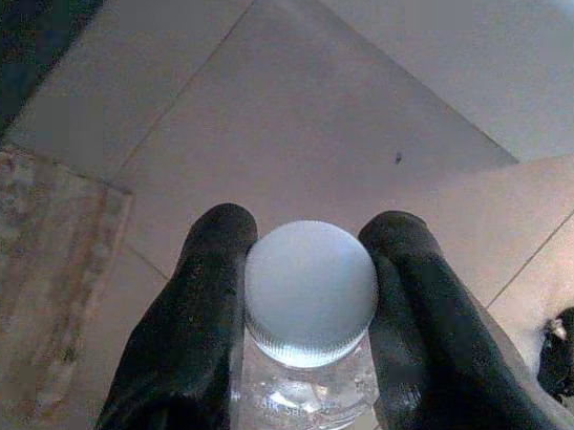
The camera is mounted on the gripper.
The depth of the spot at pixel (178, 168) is 71.4 centimetres.
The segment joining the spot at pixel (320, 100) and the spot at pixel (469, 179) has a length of 26.4 centimetres.
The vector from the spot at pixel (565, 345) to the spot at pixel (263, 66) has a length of 62.5 centimetres.
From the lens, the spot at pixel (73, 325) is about 72.1 centimetres away.
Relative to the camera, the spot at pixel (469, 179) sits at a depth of 66.9 centimetres.
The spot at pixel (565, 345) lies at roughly 63.4 centimetres from the camera.
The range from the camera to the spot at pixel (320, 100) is 69.0 centimetres.
